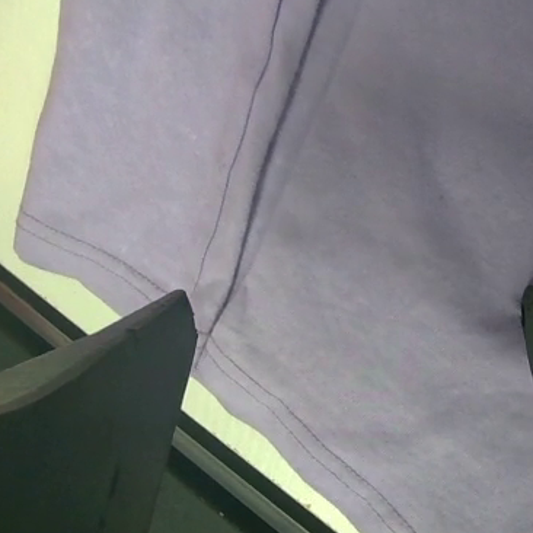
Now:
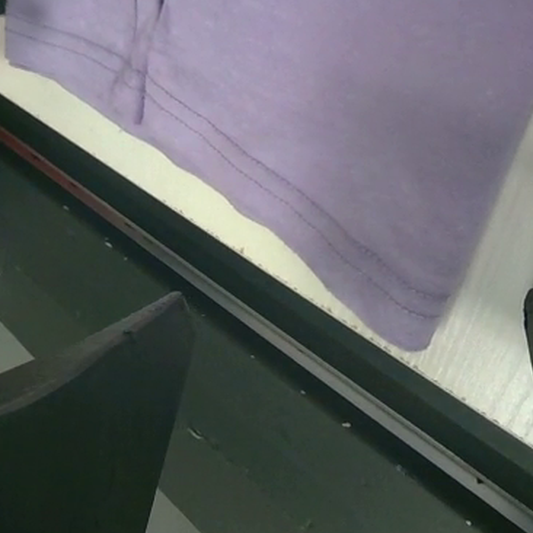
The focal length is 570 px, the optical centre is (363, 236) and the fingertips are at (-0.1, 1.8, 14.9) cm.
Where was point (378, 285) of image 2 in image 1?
out of view
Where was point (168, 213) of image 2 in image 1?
[212, 444]
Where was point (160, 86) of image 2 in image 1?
[228, 357]
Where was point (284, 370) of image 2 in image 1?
out of view
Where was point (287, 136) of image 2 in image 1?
[375, 448]
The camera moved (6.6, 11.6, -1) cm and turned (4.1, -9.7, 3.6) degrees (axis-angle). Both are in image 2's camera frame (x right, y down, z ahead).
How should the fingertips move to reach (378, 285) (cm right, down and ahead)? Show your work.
Same point in image 1: out of view, so can't triangulate
Depth ≈ 18.2 cm
Right of the camera = (x - centre x) * depth / focal length = (378 - 363) * 18.2 / 570 = 0.5 cm
Down from the camera = (y - centre y) * depth / focal length = (285 - 236) * 18.2 / 570 = 1.6 cm
From the fingertips = (right, down, depth) - fingertips = (0.5, 1.6, 18.2) - (-0.1, 1.8, 14.9) = (0.6, -0.2, 3.3) cm
Would closing now pinch that exact spot? no
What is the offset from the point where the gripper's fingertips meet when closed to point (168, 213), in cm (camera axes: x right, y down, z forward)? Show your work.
Same point in image 1: (212, 444)
Lens distortion: small
With the camera's turn undone = (212, 444) rotated by (-4.1, 9.7, -3.6) degrees = (323, 491)
Parallax in y = 491 - 213 = 278 px
Pixels from centre = 491 - 236 = 255 px
Depth = (focal length * move down - pixels from centre * move ahead) / parallax = (570 * 11.6 - 255 * (-1)) / 278 = (6612 - (-255)) / 278 = 6867 / 278 = 24.7 cm
Right of the camera = (x - centre x) * depth / focal length = (168 - 363) * 24.7 / 570 = -8.4 cm
Down from the camera = (y - centre y) * depth / focal length = (213 - 236) * 24.7 / 570 = -1.0 cm
From the fingertips = (right, down, depth) - fingertips = (-8.4, -1.0, 24.7) - (-0.1, 1.8, 14.9) = (-8.3, -2.8, 9.8) cm
Would closing now pinch that exact spot? no
